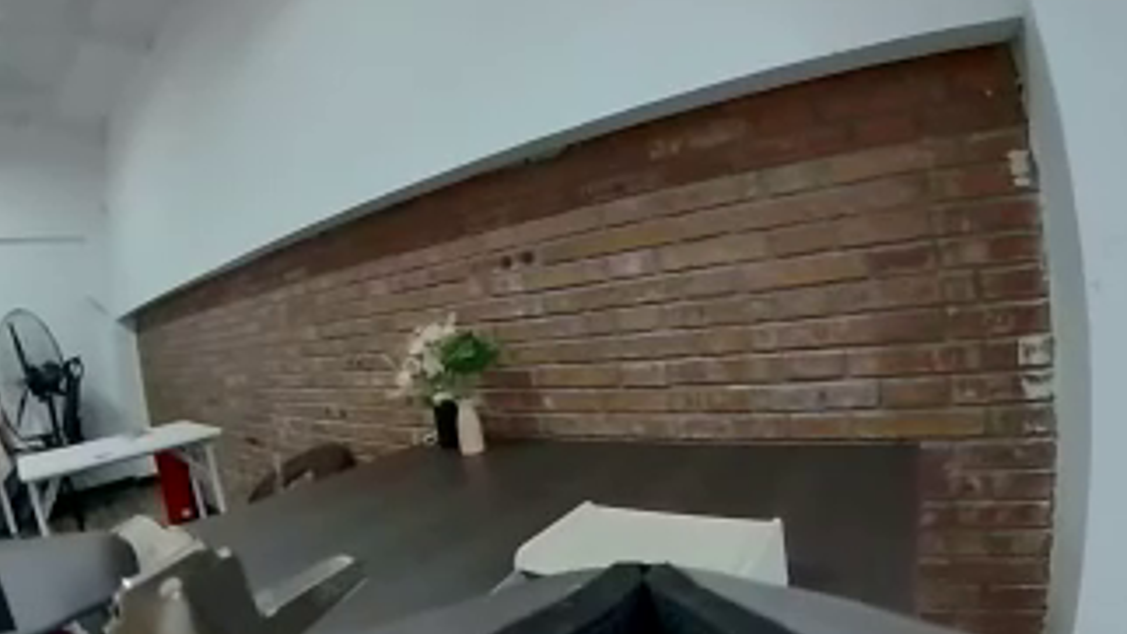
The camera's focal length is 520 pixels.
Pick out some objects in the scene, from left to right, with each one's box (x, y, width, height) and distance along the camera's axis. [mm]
flower bouquet: [396, 315, 104, 140]; 1140 mm
white box: [514, 501, 274, 84]; 541 mm

